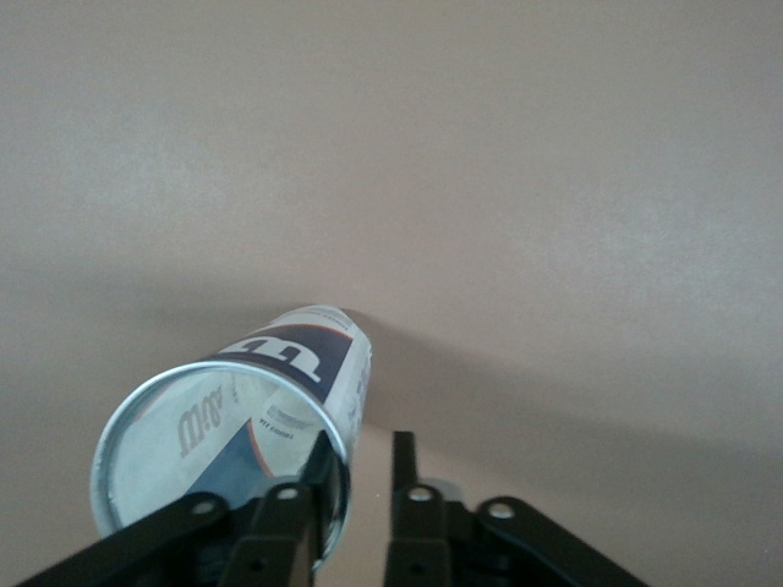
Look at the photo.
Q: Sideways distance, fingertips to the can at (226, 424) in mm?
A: I need to move sideways to line up with the can at (226, 424), and the move is 62 mm to the left.
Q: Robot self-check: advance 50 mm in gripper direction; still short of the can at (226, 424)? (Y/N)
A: N
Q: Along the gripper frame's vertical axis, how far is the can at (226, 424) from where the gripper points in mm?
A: Aligning the fingers with the can at (226, 424), as seen in the wrist camera, takes a vertical move of 5 mm up.
